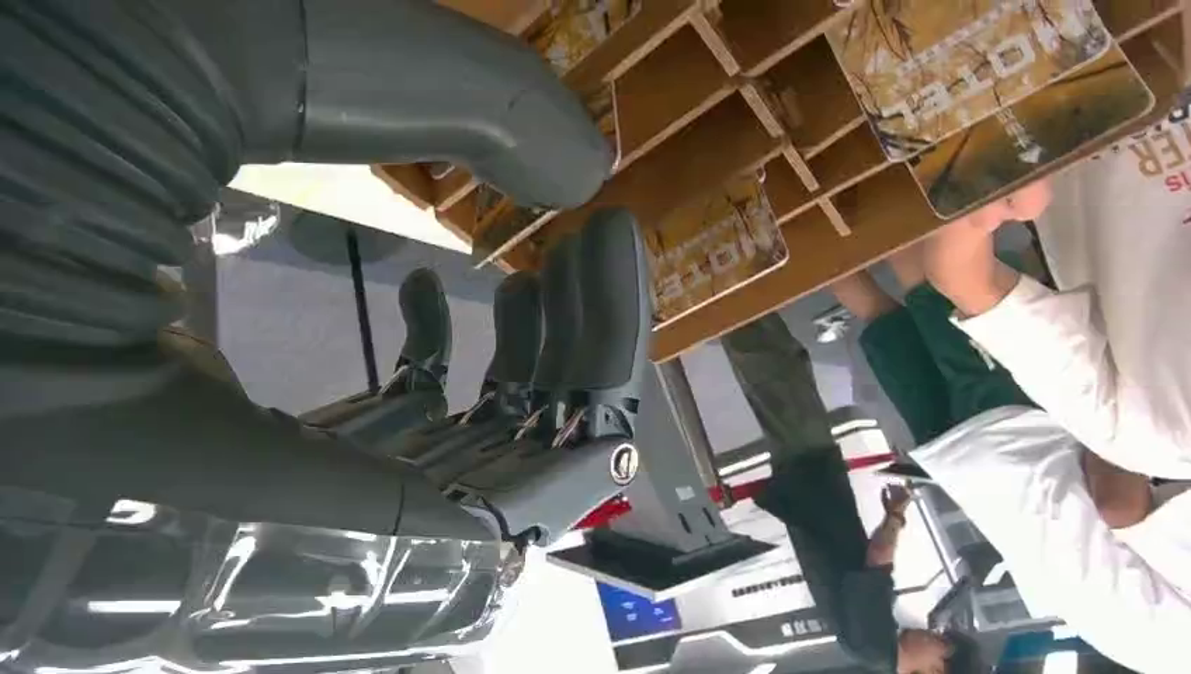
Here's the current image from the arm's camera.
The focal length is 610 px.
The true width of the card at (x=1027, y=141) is 0.022 metres.
